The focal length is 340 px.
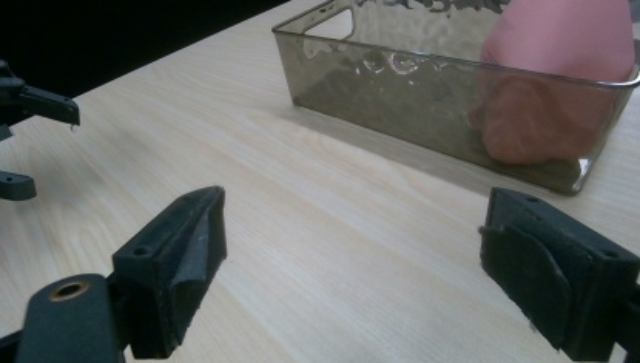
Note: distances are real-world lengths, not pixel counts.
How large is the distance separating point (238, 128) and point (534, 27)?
0.829ft

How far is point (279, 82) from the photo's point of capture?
0.39 metres

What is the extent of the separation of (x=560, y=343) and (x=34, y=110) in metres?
0.37

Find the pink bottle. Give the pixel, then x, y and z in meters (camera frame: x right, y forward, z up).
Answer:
[563,39], at (0.126, 0.171, 0.073)

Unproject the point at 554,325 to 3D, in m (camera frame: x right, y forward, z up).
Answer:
(0.050, 0.071, -0.031)

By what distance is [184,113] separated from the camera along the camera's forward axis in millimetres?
378

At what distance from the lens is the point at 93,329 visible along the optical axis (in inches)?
2.04

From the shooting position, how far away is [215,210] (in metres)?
0.09

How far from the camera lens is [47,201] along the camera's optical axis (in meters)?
0.30

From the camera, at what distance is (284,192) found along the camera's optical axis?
0.26m

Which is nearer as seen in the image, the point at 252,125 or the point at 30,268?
the point at 30,268

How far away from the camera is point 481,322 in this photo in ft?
0.54

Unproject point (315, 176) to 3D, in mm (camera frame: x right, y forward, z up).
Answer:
(-4, 263, 4)

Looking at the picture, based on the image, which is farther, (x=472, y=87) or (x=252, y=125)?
(x=252, y=125)

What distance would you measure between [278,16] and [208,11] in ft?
1.47

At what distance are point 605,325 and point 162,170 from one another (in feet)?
1.03

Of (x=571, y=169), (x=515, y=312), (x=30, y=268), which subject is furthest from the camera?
(x=30, y=268)

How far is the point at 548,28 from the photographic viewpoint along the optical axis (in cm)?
17.2
